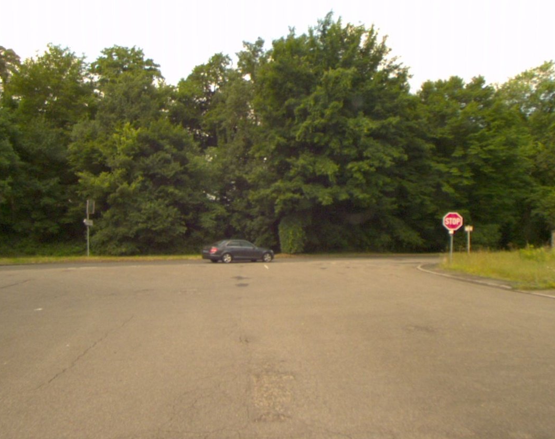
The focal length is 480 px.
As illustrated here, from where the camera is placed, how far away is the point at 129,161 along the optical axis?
3639cm

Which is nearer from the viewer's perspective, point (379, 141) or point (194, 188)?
point (379, 141)

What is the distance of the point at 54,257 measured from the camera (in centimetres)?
3439

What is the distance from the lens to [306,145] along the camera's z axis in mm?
39201

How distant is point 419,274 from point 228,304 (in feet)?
44.1

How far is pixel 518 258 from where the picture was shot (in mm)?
24629

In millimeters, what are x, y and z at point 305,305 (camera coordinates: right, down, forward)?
(592, 2013, 11111)

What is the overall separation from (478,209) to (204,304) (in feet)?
141

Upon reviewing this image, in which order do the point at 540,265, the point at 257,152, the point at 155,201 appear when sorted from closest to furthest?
the point at 540,265, the point at 155,201, the point at 257,152

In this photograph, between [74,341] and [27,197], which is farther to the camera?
[27,197]

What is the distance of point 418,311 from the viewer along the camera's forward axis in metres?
10.9

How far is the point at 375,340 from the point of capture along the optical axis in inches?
301

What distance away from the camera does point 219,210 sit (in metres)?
40.0

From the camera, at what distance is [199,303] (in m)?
11.6

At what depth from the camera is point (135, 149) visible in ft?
121

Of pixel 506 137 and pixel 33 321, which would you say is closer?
pixel 33 321

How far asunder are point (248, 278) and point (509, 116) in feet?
118

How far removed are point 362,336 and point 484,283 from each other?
12.0 m

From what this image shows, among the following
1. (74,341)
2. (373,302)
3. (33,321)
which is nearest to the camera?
(74,341)

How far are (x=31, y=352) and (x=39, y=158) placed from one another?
3549cm

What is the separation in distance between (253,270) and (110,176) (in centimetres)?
1772

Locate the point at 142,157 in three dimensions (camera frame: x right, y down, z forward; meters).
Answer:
(-11.79, -5.29, 40.41)

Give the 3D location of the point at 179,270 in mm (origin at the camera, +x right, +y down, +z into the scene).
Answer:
(-4644, 2366, 21785)
